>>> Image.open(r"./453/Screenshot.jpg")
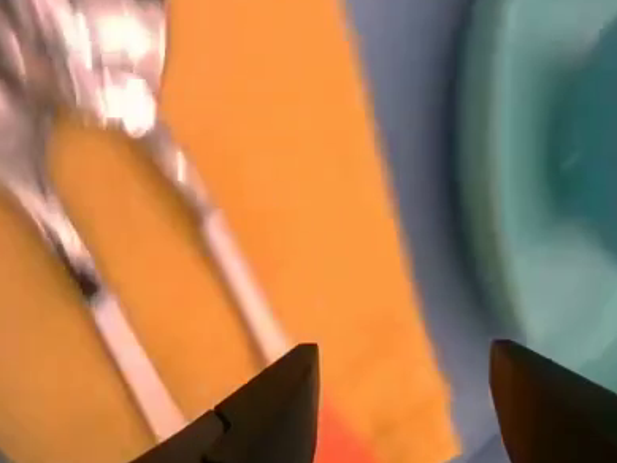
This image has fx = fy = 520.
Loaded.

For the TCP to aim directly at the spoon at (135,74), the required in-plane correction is 2.3 inches to the left and 2.3 inches up.
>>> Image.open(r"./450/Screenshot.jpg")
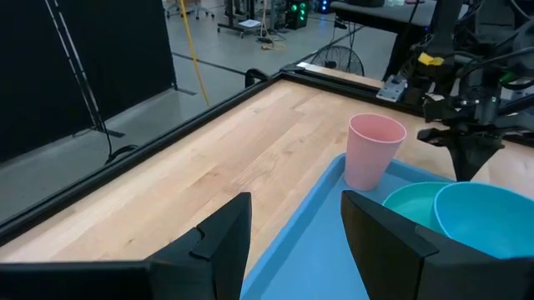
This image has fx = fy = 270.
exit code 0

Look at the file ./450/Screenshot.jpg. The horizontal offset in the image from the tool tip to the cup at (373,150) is 5.6 inches to the right.
